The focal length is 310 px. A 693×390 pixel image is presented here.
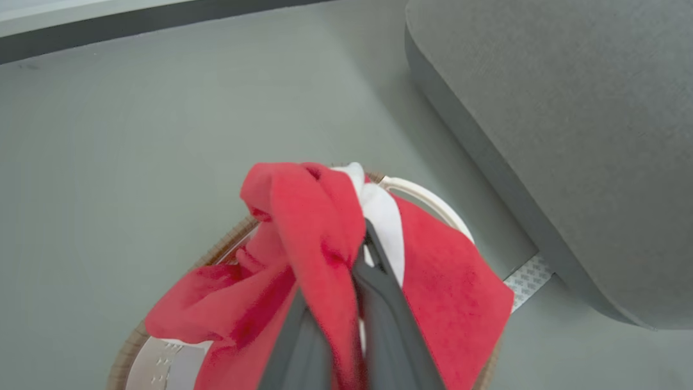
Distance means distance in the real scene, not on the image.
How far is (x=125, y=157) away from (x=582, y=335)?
706 mm

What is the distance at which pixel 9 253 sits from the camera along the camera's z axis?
0.328 metres

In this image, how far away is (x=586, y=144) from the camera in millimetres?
325

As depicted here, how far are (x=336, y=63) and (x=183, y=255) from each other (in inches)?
16.07

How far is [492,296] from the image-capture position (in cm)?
12.3

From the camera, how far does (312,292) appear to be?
7.2cm

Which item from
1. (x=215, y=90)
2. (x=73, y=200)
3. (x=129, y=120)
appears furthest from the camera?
(x=215, y=90)

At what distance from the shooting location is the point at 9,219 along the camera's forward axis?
1.119ft

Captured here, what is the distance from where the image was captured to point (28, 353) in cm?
29.5

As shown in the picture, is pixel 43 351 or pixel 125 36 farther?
pixel 125 36

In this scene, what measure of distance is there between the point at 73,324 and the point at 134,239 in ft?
0.349

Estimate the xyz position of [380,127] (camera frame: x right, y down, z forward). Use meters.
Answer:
(0.058, -0.114, 0.529)

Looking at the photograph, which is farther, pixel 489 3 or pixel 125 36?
pixel 125 36

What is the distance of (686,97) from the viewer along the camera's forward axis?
25.4 cm

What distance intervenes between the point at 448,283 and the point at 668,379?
637 millimetres

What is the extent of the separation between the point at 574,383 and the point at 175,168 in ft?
2.072

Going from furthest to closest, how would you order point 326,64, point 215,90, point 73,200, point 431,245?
point 326,64
point 215,90
point 73,200
point 431,245

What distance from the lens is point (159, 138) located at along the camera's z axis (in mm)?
427

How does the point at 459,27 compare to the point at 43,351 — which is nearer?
the point at 43,351

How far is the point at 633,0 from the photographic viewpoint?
10.43 inches

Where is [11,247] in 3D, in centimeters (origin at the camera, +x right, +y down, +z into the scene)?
(-38.3, 6.0, 33.0)

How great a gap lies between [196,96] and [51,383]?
394 mm

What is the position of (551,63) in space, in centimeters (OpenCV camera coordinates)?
(21.3, -13.7, 32.3)
